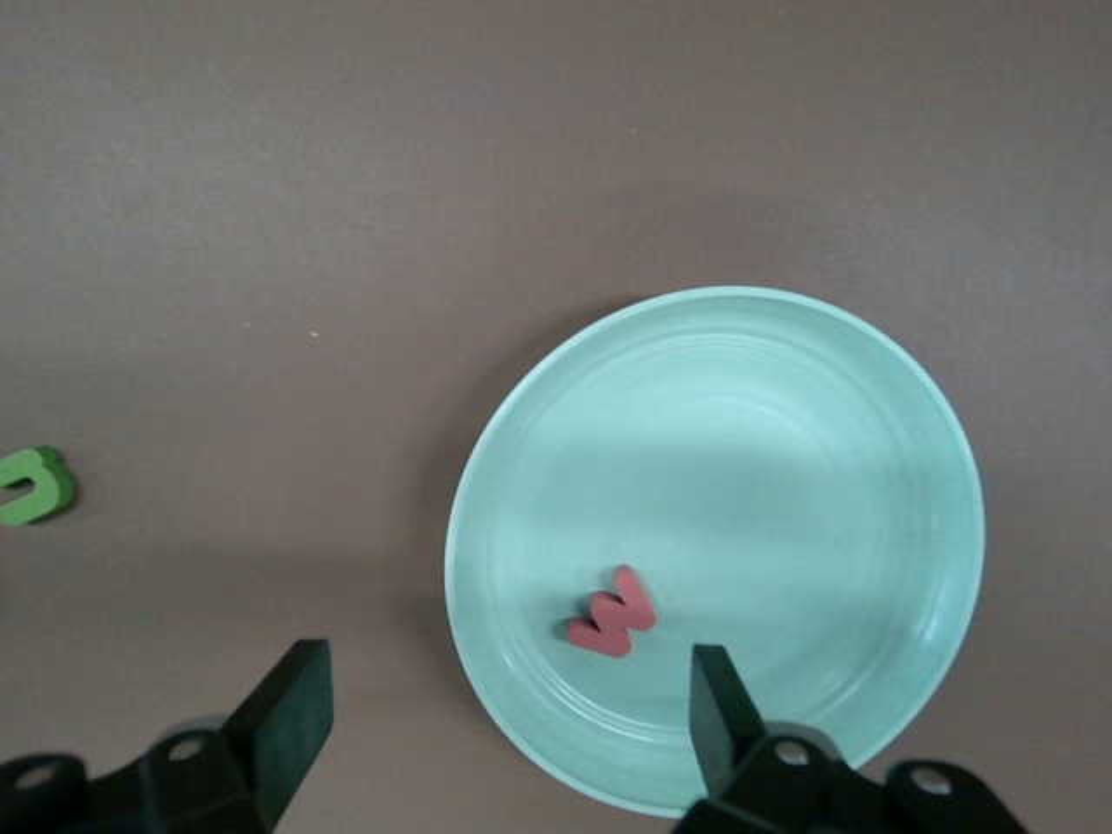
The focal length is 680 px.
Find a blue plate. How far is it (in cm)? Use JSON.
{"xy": [739, 443], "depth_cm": 25.7}
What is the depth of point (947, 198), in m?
0.256
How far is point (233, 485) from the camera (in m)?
0.247
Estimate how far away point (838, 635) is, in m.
0.269
